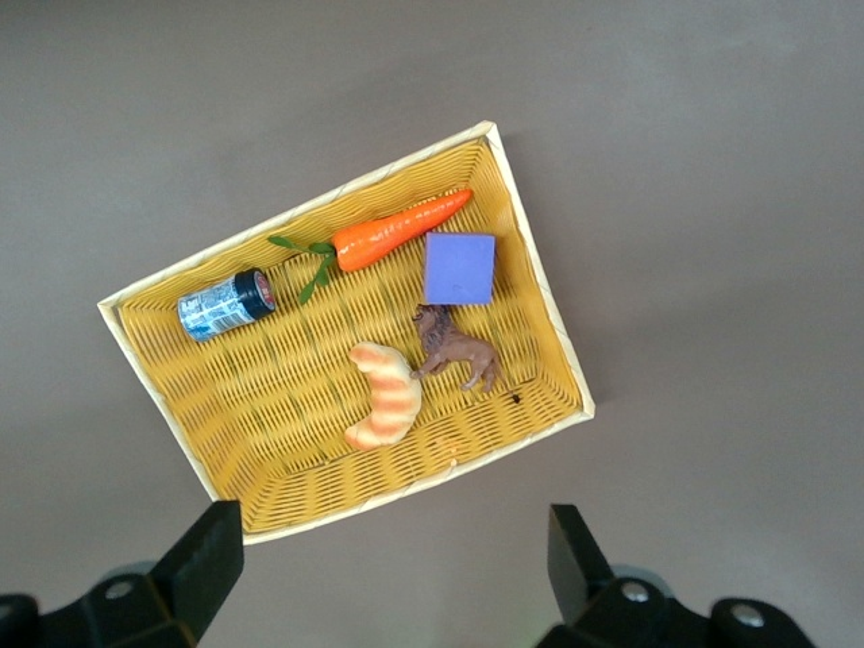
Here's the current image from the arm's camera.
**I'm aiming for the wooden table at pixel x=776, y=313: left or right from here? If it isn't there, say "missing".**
missing

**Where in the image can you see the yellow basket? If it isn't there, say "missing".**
x=162, y=390

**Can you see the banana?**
No.

